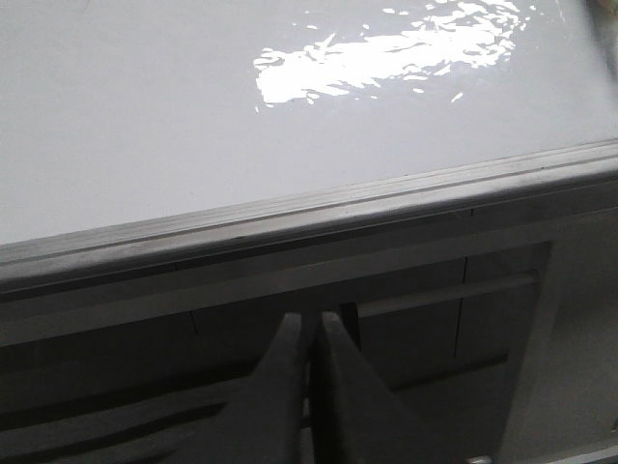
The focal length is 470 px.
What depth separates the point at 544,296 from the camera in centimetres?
37.3

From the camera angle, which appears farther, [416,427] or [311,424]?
[311,424]

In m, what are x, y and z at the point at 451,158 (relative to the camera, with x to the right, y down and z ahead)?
(0.075, -0.029, 0.253)

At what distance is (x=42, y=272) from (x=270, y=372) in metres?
0.181

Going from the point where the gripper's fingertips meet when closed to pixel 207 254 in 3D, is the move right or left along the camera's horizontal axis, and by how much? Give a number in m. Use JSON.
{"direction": "left", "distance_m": 0.050}

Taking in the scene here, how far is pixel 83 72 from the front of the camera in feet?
0.818

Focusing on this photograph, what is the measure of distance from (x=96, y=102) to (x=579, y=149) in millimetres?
255

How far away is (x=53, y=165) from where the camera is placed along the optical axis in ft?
0.785

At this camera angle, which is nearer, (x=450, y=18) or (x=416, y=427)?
(x=416, y=427)

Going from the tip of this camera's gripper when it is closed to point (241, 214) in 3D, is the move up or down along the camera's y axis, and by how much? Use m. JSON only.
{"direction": "up", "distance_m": 0.032}

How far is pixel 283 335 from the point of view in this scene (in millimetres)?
98

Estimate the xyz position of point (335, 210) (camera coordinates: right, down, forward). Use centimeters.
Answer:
(1.3, -0.1, 23.8)

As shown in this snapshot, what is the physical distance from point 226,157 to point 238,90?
3.7cm

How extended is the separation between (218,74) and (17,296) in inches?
5.78

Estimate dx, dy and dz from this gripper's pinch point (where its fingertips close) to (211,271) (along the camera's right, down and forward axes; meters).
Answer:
(-0.050, -0.003, 0.130)

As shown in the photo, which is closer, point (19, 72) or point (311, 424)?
point (311, 424)

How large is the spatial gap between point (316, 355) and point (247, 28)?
21.1cm

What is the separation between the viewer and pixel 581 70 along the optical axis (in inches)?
10.53

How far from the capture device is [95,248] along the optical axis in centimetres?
22.8

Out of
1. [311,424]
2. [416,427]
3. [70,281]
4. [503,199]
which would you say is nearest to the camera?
[416,427]

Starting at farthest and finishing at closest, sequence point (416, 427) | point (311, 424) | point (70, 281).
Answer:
1. point (70, 281)
2. point (311, 424)
3. point (416, 427)

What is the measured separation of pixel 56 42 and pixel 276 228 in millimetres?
153

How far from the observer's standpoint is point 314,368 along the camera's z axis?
0.325ft

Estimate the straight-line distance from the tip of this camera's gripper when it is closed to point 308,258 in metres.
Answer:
0.139

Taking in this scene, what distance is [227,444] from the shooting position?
0.208 ft

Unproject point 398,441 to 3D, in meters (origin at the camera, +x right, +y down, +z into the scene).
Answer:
(0.012, 0.031, 0.066)

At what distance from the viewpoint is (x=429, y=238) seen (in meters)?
0.266
